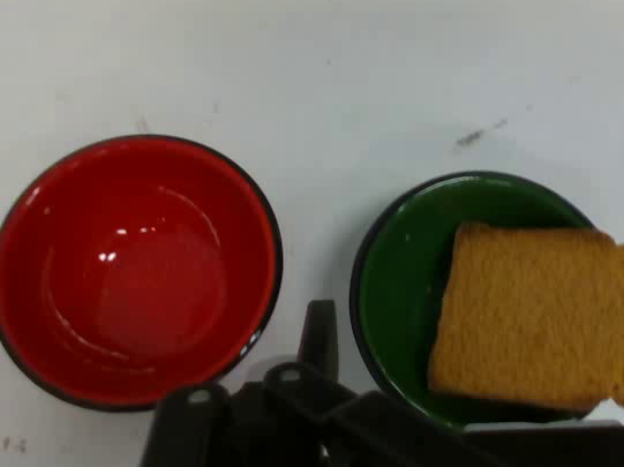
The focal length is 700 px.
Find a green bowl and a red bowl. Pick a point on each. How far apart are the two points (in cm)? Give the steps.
Green bowl: pixel (398, 269), depth ≈ 41.2 cm
Red bowl: pixel (138, 269), depth ≈ 42.8 cm
Gap in the image plane ≈ 15.8 cm
Depth gap = 42.8 − 41.2 = 1.6 cm
Straight-line distance = √(gap in the image plane² + depth gap²) = √(15.8² + 1.6²) = 15.9 cm
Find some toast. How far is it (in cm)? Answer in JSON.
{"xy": [543, 315], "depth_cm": 37.9}
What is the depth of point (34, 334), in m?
0.377
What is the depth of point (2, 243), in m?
0.369
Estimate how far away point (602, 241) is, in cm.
39.0
